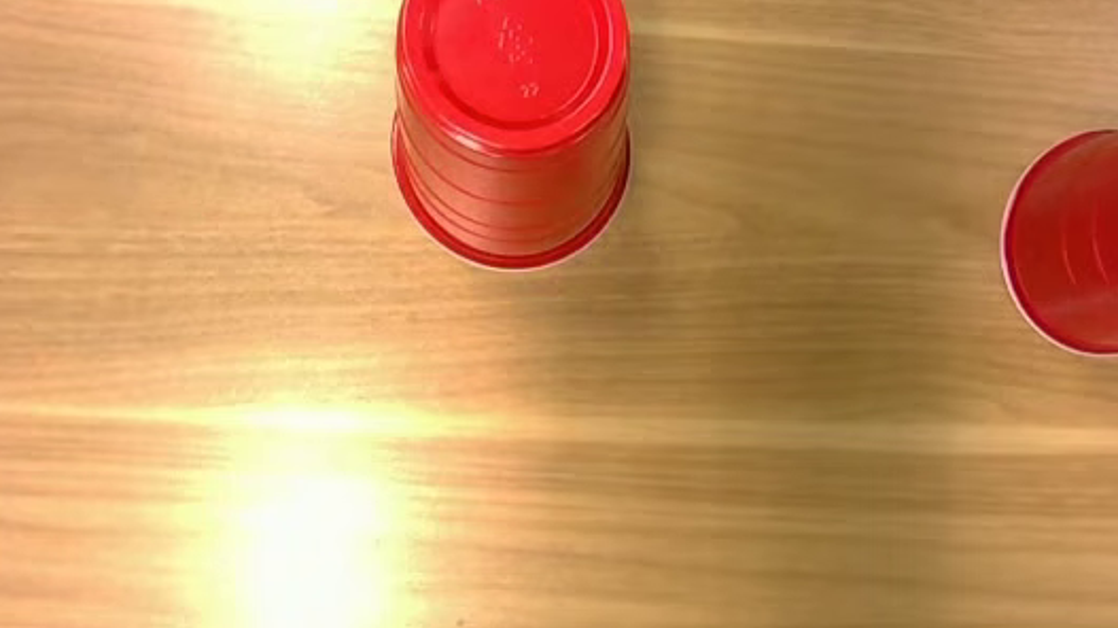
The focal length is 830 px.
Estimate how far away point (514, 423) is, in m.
0.34
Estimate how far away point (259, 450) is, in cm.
33.2
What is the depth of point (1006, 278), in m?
0.35
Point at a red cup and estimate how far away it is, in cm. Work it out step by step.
Position in the image: (512, 145)
Edge pixels: (397, 98), (626, 98)
Apparent span = 626 - 397 = 229 px
Physical span ≈ 6.4 cm
Depth = focal length · physical span / apparent span = 830 · 6.4 / 229 = 23.2 cm
